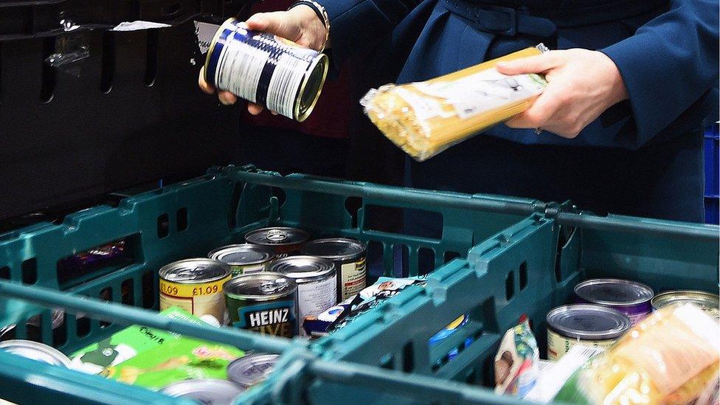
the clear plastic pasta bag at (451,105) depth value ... 141 centimeters
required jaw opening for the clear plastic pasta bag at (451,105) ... 7 centimeters
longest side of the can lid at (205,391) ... 8 centimeters
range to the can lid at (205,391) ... 132 centimeters
